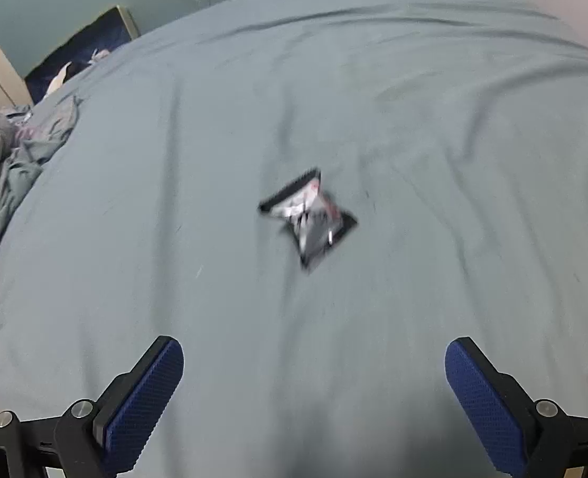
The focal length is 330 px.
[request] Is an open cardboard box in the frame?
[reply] No.
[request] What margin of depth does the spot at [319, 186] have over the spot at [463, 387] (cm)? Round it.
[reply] Looks like 15 cm.
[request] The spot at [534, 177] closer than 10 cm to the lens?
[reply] No.
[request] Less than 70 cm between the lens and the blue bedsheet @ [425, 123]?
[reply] Yes.
